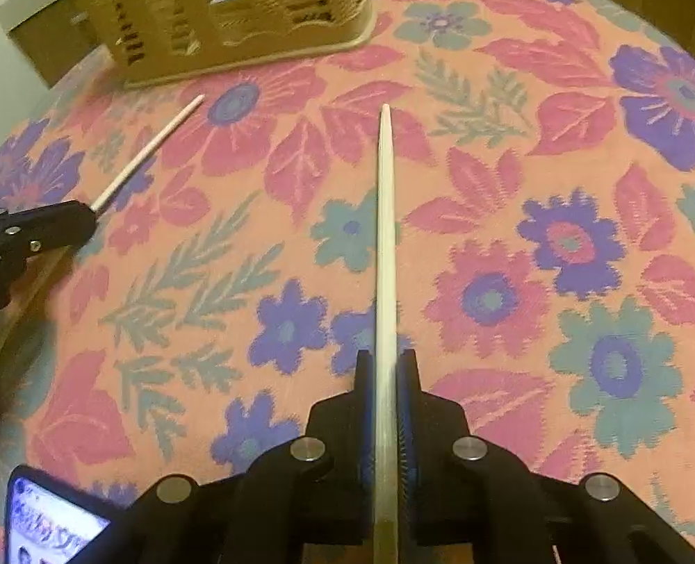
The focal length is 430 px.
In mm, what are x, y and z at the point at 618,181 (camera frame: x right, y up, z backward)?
(110, 41, -146)

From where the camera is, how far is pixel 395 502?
109 mm

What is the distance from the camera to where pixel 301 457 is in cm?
7.8

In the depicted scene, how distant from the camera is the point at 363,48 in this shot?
222 millimetres

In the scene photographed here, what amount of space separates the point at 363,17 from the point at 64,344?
239mm

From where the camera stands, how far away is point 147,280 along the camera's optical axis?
0.170 m

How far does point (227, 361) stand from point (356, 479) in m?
0.082

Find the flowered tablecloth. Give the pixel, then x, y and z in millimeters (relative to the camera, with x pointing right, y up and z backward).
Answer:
(633,243), at (106, 14, -133)

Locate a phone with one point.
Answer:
(49,542)

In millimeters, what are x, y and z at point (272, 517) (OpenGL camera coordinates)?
(-13, -40, -63)

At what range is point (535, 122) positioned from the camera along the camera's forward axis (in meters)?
0.169

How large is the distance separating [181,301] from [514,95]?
17.6 cm

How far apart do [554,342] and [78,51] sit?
2.327ft

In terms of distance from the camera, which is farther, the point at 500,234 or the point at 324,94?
the point at 324,94

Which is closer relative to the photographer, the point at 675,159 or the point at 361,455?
the point at 361,455

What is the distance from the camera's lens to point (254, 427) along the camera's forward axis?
132 millimetres

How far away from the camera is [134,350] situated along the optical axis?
155mm

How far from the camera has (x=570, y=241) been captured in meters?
0.139

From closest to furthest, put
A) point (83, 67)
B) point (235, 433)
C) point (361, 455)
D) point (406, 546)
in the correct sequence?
point (361, 455)
point (406, 546)
point (235, 433)
point (83, 67)
